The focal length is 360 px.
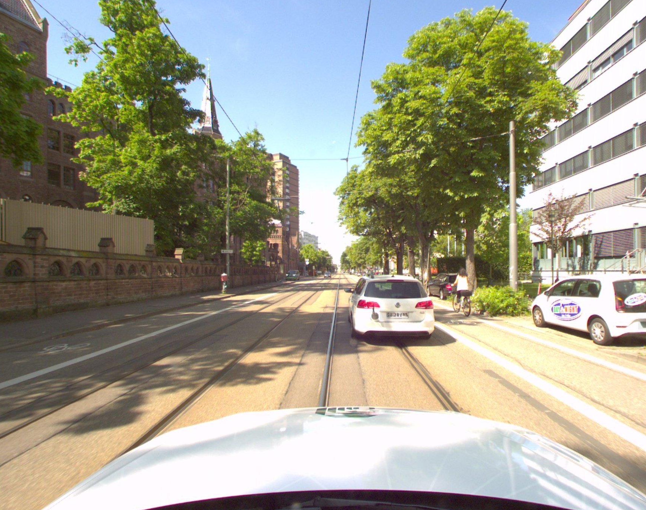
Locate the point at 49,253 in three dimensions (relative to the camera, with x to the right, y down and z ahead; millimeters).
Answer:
(-9141, -38, 12697)

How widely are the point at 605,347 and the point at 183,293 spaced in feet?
69.0

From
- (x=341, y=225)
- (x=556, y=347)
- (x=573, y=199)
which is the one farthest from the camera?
(x=341, y=225)

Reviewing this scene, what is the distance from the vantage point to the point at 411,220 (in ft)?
88.5

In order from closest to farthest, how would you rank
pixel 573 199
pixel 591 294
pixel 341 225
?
pixel 591 294 → pixel 573 199 → pixel 341 225

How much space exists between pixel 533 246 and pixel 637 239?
40.3 feet

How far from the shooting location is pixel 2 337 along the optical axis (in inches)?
347

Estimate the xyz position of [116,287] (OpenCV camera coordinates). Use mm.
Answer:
(-8946, 1425, 16279)

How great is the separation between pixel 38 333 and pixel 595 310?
13253 mm

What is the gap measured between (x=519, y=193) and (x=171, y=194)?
21.2m

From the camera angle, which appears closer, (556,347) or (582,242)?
(556,347)

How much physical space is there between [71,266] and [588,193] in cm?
3177

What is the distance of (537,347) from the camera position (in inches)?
271

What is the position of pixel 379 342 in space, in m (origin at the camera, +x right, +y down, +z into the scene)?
(1.18, 1.76, 7.31)

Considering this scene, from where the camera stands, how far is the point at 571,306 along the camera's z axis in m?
8.31

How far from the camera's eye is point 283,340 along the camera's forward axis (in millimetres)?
7945

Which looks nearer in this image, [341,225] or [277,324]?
[277,324]

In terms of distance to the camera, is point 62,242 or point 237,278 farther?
point 237,278

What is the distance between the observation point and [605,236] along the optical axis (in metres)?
25.8

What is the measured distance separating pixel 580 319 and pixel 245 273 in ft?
106

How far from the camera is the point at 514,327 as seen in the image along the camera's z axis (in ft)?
31.8

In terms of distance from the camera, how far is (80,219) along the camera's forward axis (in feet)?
62.1

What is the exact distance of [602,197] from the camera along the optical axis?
24560 millimetres
